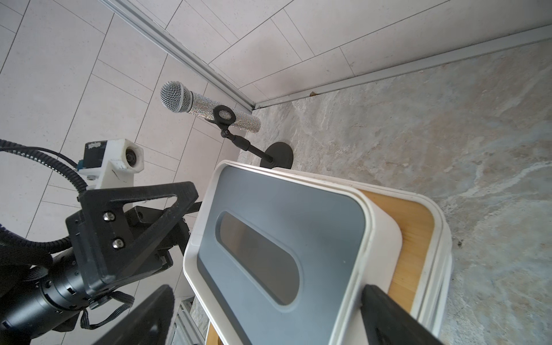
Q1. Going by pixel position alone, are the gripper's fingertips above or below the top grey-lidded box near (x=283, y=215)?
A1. below

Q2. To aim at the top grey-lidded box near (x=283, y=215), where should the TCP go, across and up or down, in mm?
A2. right: 11, up: 2

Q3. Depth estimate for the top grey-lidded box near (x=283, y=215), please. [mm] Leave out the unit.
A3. 146

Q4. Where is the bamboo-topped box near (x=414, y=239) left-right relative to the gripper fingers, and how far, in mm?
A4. right: 97

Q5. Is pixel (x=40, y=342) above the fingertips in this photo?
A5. no

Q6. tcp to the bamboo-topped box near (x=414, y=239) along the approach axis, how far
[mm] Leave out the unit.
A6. 38

